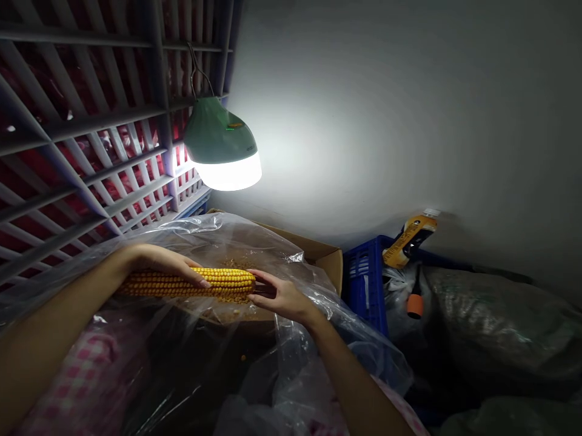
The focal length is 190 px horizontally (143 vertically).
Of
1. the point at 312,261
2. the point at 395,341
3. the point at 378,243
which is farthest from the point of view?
the point at 312,261

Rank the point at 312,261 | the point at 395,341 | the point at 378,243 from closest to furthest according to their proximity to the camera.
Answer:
1. the point at 395,341
2. the point at 378,243
3. the point at 312,261

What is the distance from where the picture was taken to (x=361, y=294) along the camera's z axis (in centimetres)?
51.7

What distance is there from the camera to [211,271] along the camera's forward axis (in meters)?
0.297

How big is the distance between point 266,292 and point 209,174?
0.935 feet

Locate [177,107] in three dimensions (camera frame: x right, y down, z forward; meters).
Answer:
(-0.125, -0.161, 0.200)

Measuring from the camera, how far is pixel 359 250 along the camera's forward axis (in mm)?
643

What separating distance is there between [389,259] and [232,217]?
1.424 feet

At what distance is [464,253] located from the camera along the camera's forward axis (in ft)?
1.959

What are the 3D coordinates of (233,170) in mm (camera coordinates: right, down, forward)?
(-95, -104, 306)

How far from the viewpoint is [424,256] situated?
646 mm

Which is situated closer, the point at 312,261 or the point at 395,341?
the point at 395,341

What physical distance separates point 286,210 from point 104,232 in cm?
46.1

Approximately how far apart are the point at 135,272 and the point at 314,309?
0.260m

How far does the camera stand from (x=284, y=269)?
0.582 m

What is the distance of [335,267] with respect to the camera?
1.991ft

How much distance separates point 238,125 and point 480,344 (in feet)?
2.272

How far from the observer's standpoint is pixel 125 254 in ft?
0.715

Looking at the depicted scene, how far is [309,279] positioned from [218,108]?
53.6 centimetres

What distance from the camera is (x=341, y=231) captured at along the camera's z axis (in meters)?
0.643

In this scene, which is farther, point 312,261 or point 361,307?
point 312,261

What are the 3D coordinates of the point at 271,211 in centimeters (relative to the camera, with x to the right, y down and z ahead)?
(-6.7, -2.9, 64.4)
